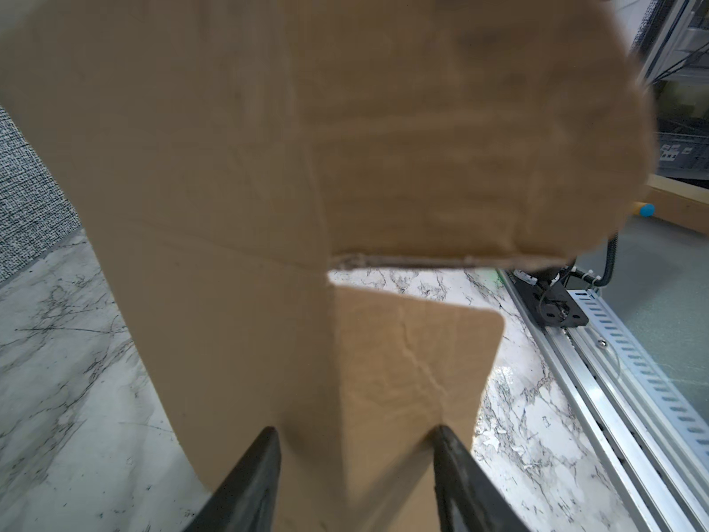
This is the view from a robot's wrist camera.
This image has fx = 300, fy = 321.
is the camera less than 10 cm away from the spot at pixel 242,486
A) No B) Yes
B) Yes
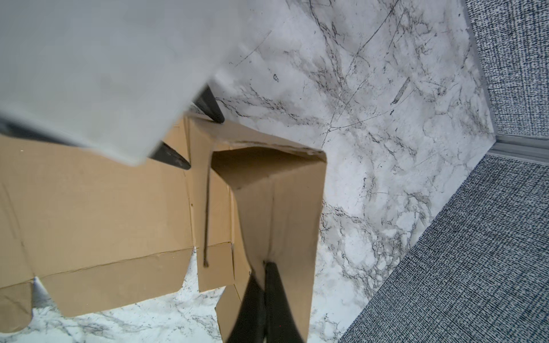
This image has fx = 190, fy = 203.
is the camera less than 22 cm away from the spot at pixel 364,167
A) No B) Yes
A) No
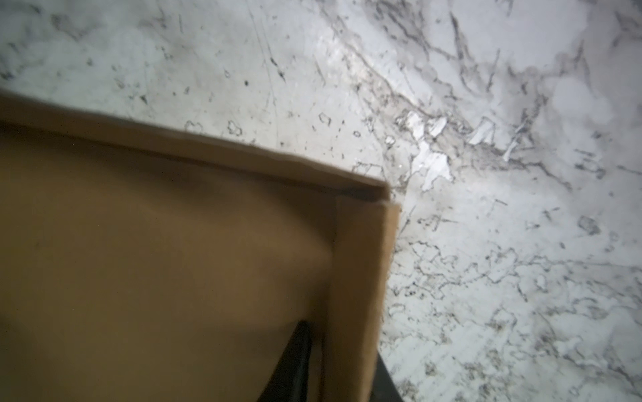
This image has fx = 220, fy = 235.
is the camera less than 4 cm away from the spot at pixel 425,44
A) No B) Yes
A) No
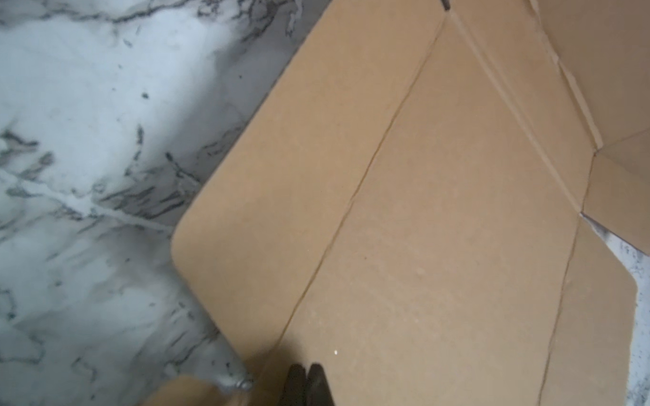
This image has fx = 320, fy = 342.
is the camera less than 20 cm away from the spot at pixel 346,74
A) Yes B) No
A) Yes
